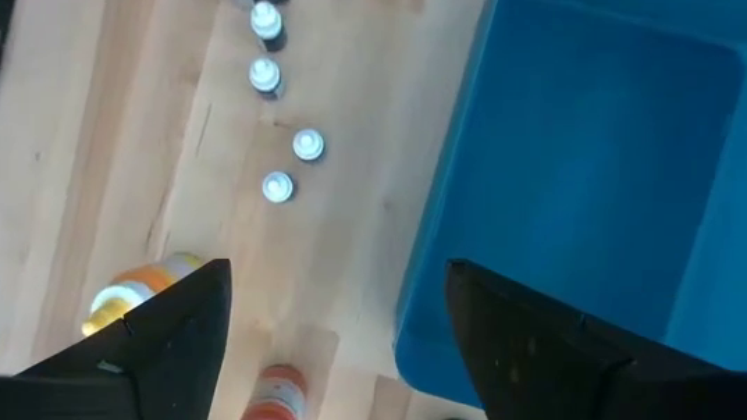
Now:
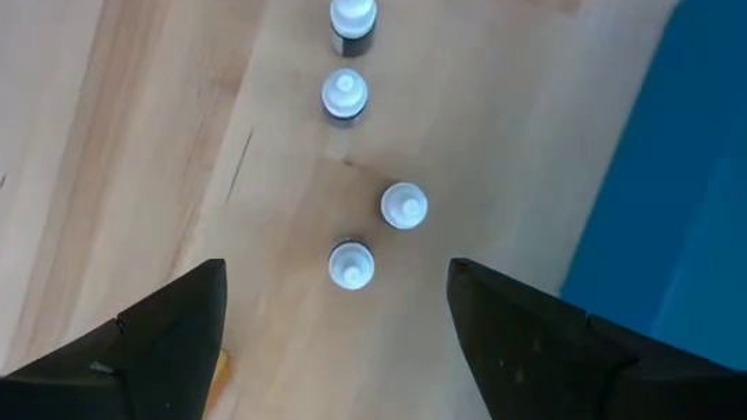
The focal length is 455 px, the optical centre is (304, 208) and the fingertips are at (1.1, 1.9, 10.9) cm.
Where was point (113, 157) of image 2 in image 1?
[114, 134]
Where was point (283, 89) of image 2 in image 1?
[229, 77]
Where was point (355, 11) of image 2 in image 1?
[264, 22]
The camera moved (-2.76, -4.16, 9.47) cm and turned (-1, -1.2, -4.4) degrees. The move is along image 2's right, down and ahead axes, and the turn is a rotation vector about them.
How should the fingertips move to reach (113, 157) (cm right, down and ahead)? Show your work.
Same point in image 1: (114, 134)
Lens distortion: small
With the camera's turn undone = (114, 134) rotated by (1, 1.2, 4.4) degrees = (131, 113)
Parallax in y = 113 - 157 = -44 px
Pixels from centre = 113 - 208 = -95 px
Depth = (focal length * move down - pixels from centre * move ahead) / parallax = (455 * (-4.16) - (-95) * 9.47) / (-44) = (-1892.8 - (-899.65)) / (-44) = -993.15 / (-44) = 22.6 cm
Right of the camera = (x - centre x) * depth / focal length = (113 - 304) * 22.6 / 455 = -9.5 cm
Down from the camera = (y - centre y) * depth / focal length = (157 - 208) * 22.6 / 455 = -2.5 cm
Offset = (right, down, depth) - fingertips = (-9.5, -2.5, 22.6) - (1.1, 1.9, 10.9) = (-10.6, -4.4, 11.7) cm
Between the fingers? no
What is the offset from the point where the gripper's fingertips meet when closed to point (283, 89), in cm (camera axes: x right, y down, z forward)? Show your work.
Same point in image 1: (229, 77)
Lens distortion: small
With the camera's turn undone = (229, 77) rotated by (1, 1.2, 4.4) degrees = (249, 64)
Parallax in x = 249 - 283 = -34 px
Pixels from centre = 249 - 304 = -55 px
Depth = (focal length * move right - pixels from centre * move ahead) / parallax = (455 * (-2.76) - (-55) * 9.47) / (-34) = (-1255.8 - (-520.85)) / (-34) = -734.95 / (-34) = 21.6 cm
Right of the camera = (x - centre x) * depth / focal length = (283 - 304) * 21.6 / 455 = -1.0 cm
Down from the camera = (y - centre y) * depth / focal length = (89 - 208) * 21.6 / 455 = -5.6 cm
Offset = (right, down, depth) - fingertips = (-1.0, -5.6, 21.6) - (1.1, 1.9, 10.9) = (-2.1, -7.5, 10.7) cm
Between the fingers? no
